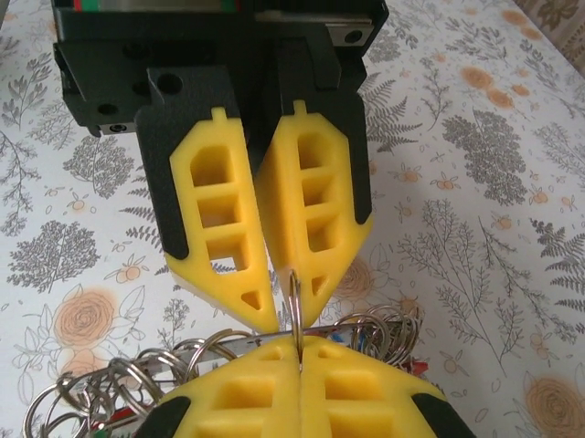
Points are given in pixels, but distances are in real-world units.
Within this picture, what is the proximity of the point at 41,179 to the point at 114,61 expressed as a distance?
272mm

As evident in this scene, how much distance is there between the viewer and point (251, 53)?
0.336 ft

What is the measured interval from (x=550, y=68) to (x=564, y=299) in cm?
33.9

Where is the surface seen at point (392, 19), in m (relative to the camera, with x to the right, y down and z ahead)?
(0.135, -0.277, 0.491)

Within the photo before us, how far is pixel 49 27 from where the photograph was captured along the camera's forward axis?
40.6cm

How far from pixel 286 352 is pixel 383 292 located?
21.7cm

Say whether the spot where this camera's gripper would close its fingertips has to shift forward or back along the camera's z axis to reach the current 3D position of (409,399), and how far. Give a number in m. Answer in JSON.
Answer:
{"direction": "back", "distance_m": 0.032}

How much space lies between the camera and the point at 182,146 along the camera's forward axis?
89 mm

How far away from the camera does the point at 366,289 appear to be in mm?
283

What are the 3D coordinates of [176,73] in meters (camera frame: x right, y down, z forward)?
(-0.031, -0.038, 0.093)

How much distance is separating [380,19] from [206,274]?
100 millimetres

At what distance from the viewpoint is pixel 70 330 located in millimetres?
244

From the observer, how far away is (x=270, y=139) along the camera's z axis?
0.112 m

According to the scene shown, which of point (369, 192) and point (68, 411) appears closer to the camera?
point (369, 192)

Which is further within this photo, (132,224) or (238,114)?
(132,224)

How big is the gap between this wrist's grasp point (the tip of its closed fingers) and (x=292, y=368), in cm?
2.1

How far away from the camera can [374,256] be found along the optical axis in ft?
0.979

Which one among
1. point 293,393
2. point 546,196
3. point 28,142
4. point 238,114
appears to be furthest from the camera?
point 546,196

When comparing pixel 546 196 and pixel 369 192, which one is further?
pixel 546 196

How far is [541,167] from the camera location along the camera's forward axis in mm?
373

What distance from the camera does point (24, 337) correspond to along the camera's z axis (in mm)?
239

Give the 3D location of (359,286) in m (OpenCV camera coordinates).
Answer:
(0.051, 0.054, 0.283)

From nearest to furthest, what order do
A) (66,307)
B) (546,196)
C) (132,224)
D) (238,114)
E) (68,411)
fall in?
(238,114) < (68,411) < (66,307) < (132,224) < (546,196)

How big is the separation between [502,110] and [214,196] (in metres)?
0.433

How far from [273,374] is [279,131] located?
0.208 ft

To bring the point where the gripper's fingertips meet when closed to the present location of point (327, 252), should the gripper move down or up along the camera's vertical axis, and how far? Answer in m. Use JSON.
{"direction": "up", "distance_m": 0.026}

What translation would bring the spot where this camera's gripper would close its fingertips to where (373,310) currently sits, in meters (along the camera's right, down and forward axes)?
(0.057, 0.033, 0.171)
